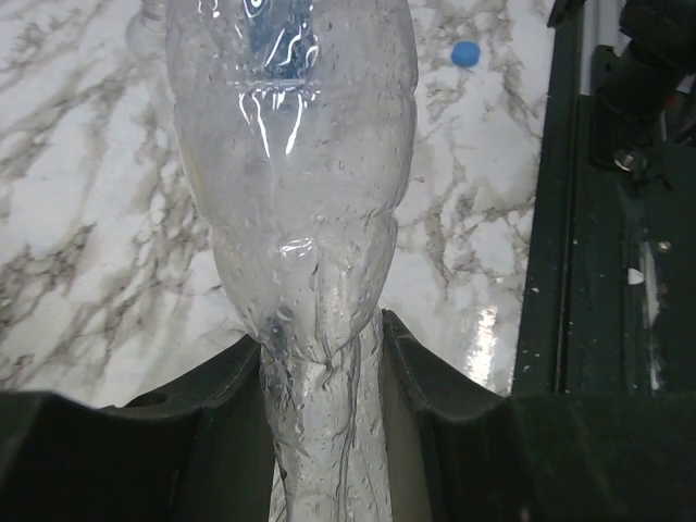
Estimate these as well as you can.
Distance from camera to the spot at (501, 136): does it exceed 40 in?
no

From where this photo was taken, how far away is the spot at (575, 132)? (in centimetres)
around 45.0 cm

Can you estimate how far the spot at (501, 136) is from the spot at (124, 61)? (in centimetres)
around 43.8 cm

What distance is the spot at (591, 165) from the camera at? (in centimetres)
around 42.3 cm

